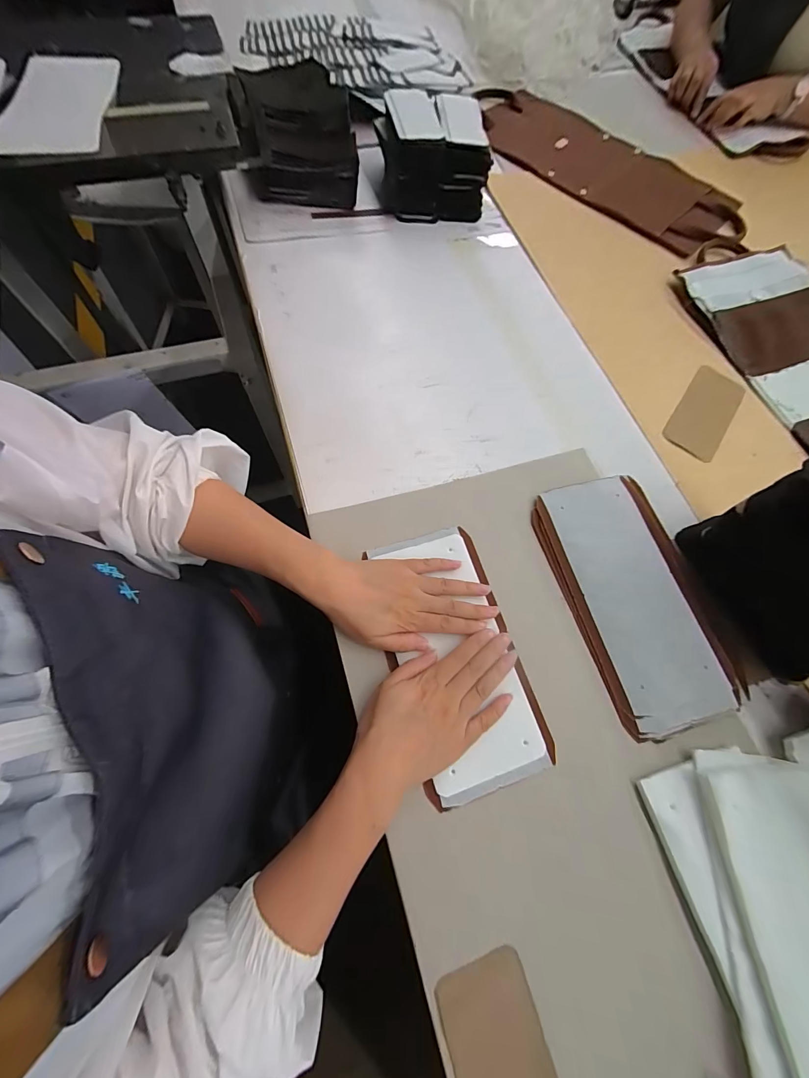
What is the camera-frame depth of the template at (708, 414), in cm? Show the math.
Opposite edges: (727, 376), (683, 451)
True span parallel to the image plane ≈ 12.1 cm
Span in pixels = √((727 − 683)² + (451 − 376)²) = 87 px
Focal length ≈ 380 px
Depth = focal length × true span / span in pixels = 380 × 12.1 / 87 = 52.9 cm
